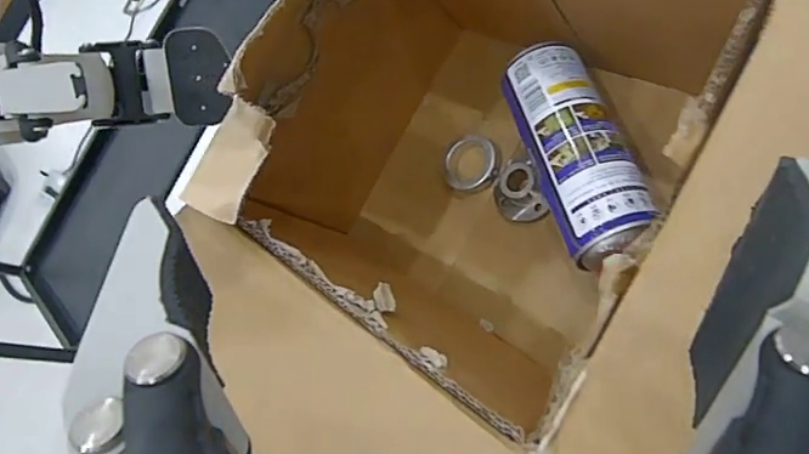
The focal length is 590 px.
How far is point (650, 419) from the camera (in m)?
0.223
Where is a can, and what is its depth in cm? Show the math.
Pixel: (594, 188)
Edge pixels: (537, 170), (621, 132)
Size in the image = √((621 − 537)² + (170 − 132)²) = 92 px
Real size ≈ 6.1 cm
Depth = focal length × real size ÷ size in the image = 590 × 6.1 ÷ 92 = 39.1 cm
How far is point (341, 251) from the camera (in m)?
0.439
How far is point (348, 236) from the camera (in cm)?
53.1
